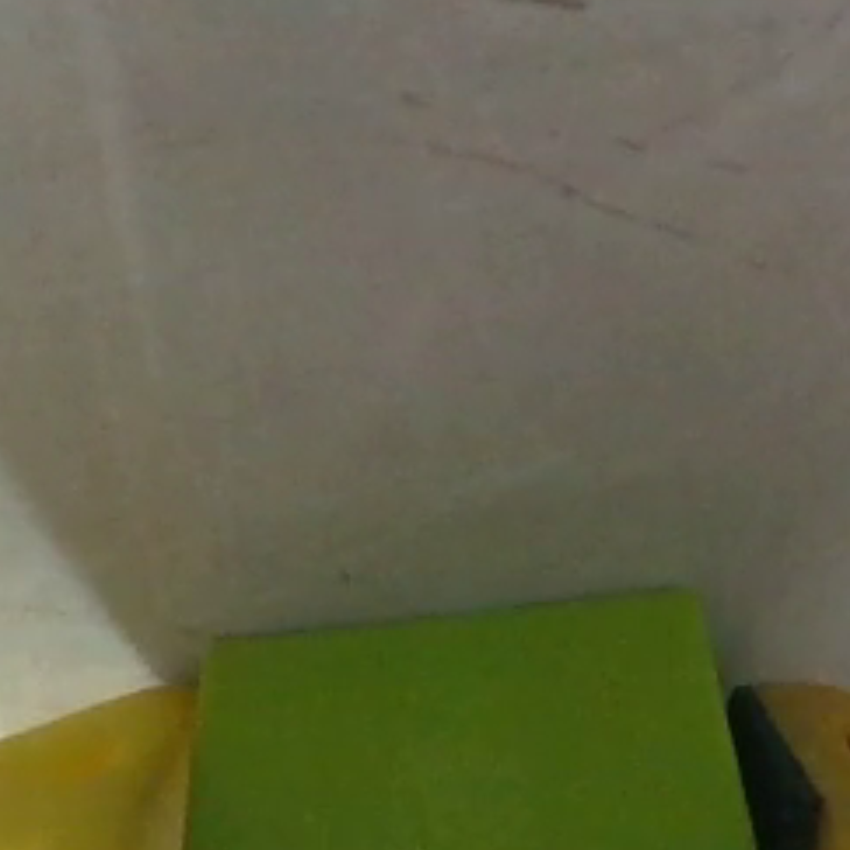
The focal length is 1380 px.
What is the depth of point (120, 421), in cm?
7.6
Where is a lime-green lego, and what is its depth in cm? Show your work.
Position in the image: (466, 830)
Edge pixels: (187, 836), (750, 836)
Span in pixels = 750 − 187 = 563 px
Real span ≈ 3.2 cm
Distance = focal length × real span ÷ span in pixels = 1380 × 3.2 ÷ 563 = 7.8 cm
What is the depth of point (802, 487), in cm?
8.3
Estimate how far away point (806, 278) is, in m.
0.07
